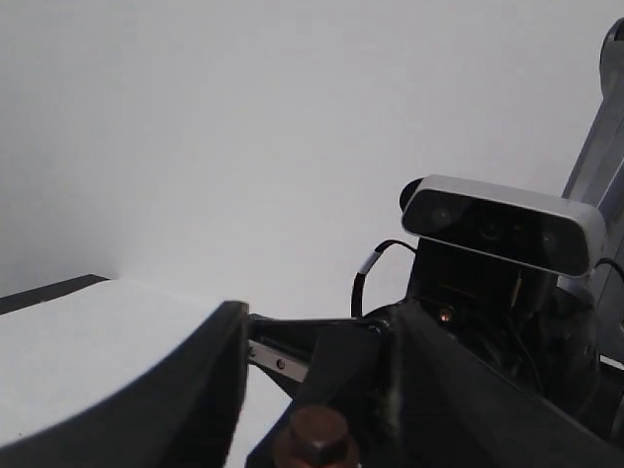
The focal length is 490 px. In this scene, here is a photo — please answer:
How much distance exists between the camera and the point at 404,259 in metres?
0.747

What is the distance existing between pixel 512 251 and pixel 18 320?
0.671 meters

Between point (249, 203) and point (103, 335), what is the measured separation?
291 mm

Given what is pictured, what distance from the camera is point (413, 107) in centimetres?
69.7

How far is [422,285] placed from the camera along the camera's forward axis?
0.221 m

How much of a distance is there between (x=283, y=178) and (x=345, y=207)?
0.111 meters

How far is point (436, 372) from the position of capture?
3.75 inches

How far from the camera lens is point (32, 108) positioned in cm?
87.3

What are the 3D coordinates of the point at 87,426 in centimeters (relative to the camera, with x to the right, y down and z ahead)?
(-3.1, 2.6, 6.9)

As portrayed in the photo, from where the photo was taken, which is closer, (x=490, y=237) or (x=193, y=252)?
(x=490, y=237)

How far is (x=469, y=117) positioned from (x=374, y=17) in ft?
0.642

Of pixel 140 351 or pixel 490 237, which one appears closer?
pixel 490 237

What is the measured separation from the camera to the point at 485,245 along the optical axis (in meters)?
0.204

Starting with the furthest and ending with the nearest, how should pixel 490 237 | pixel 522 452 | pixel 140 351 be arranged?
1. pixel 140 351
2. pixel 490 237
3. pixel 522 452

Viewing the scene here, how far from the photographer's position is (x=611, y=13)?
59.6 cm

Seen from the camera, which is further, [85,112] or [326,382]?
[85,112]

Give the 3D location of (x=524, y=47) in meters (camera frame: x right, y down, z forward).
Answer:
(0.279, -0.244, 0.635)

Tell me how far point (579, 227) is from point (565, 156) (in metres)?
0.531

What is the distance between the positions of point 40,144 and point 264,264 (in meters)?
0.469

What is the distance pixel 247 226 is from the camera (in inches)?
31.77

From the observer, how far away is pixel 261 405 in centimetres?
54.7

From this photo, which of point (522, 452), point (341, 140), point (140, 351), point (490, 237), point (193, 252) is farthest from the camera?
point (193, 252)

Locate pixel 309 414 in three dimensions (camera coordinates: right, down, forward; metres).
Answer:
(-0.001, 0.046, 0.127)
